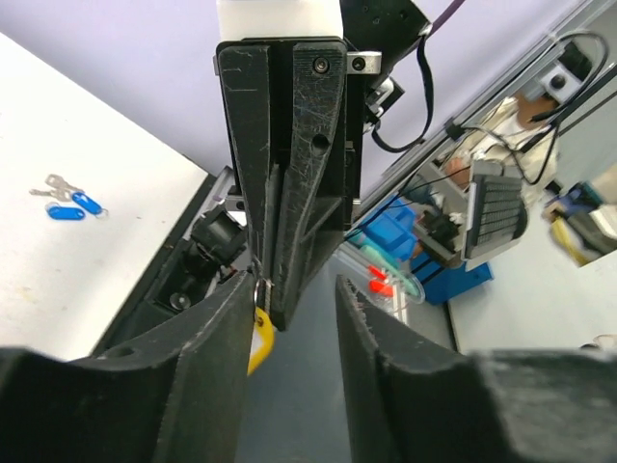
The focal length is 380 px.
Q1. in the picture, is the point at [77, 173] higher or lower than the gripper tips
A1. higher

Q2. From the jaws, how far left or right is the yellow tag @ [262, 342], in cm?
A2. 1.2 cm left

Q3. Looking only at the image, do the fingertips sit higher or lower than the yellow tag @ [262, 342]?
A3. higher

